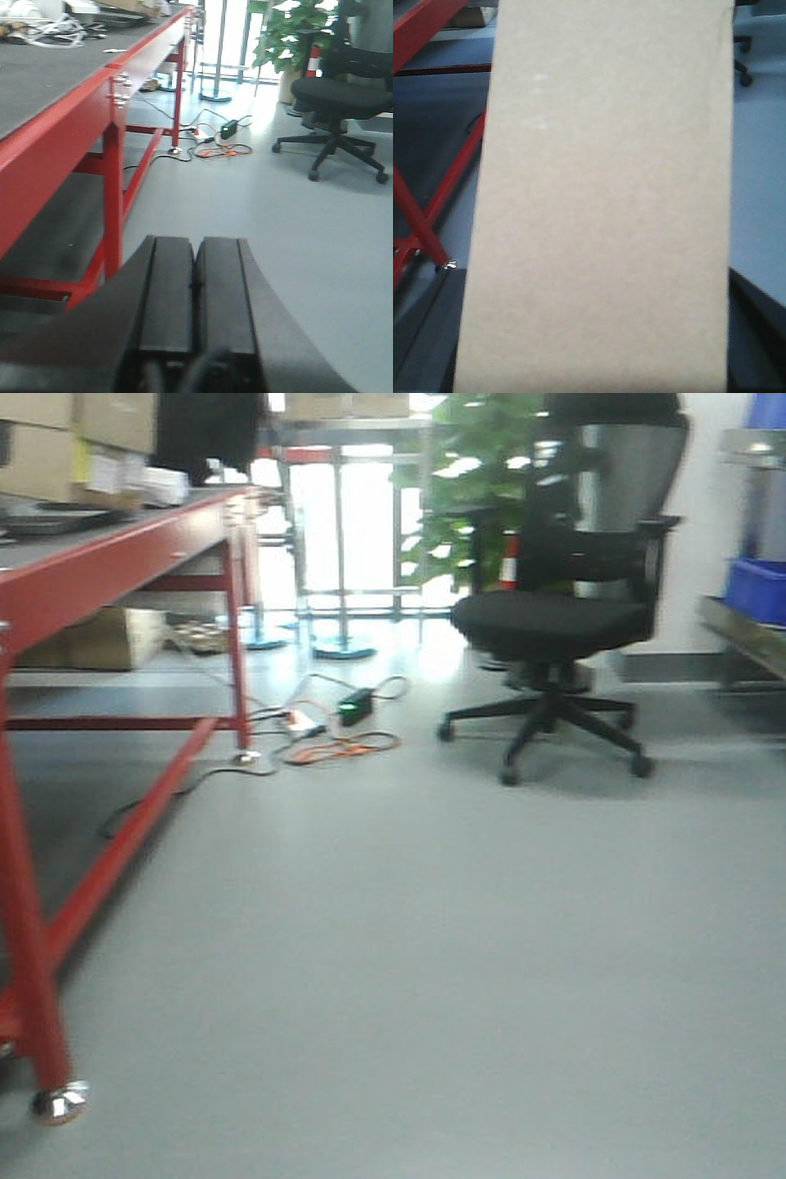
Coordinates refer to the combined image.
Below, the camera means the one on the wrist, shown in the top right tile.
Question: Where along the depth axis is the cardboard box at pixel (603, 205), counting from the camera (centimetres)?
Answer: 8.1 centimetres or so.

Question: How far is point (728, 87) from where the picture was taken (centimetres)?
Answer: Around 8.3 centimetres.

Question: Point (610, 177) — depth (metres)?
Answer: Close to 0.081 metres.

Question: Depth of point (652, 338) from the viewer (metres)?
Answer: Point (652, 338) sits about 0.075 metres away.

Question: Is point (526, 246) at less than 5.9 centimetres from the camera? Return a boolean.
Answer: False

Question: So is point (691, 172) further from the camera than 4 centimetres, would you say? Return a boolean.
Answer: True

